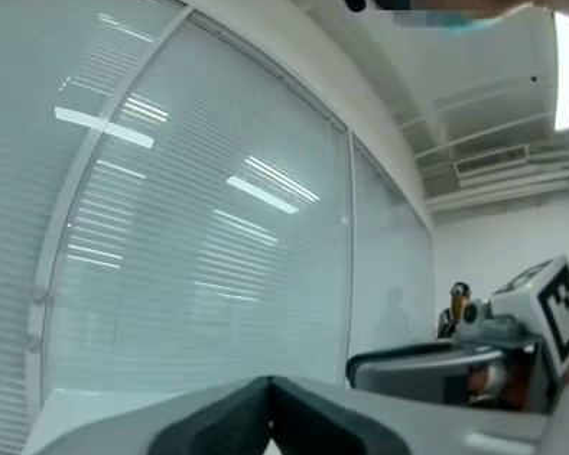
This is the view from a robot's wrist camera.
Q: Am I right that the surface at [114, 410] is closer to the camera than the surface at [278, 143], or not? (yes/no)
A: Yes.
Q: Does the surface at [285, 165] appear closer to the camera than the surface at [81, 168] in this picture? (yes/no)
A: No.
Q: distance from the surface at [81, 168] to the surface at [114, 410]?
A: I get 575 mm.
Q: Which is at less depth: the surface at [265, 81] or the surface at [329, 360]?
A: I'd say the surface at [329, 360].
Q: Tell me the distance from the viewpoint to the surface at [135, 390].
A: Maybe 340 mm.
